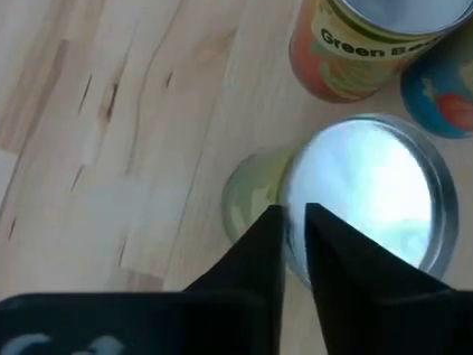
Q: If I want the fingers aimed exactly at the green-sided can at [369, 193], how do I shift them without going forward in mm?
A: Aligning the claw with the green-sided can at [369, 193] in the end effector's frame takes 25 mm right and 4 mm up.
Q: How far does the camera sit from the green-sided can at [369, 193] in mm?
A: The green-sided can at [369, 193] appears at a camera distance of 117 mm.
